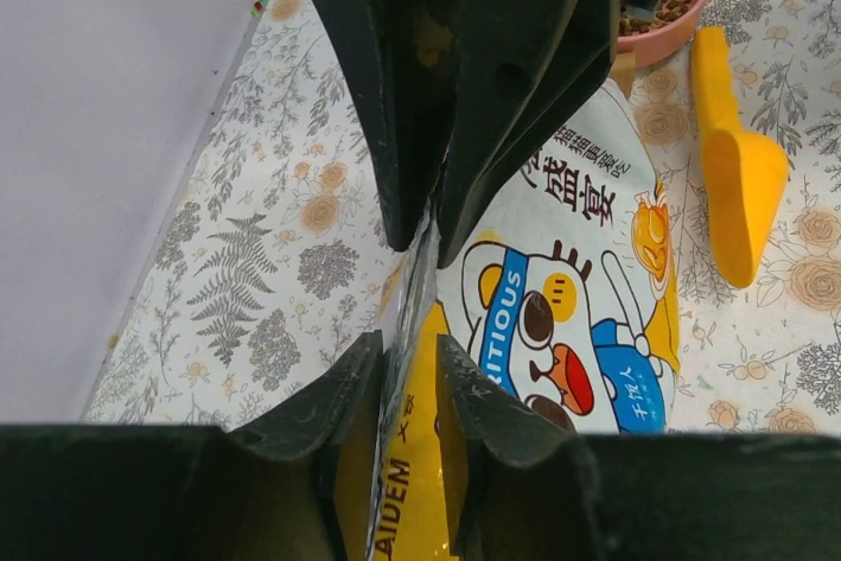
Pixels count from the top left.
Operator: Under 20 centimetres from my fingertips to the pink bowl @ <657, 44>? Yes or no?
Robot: No
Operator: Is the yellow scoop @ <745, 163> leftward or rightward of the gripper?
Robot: Right
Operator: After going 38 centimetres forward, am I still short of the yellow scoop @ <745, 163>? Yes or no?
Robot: No
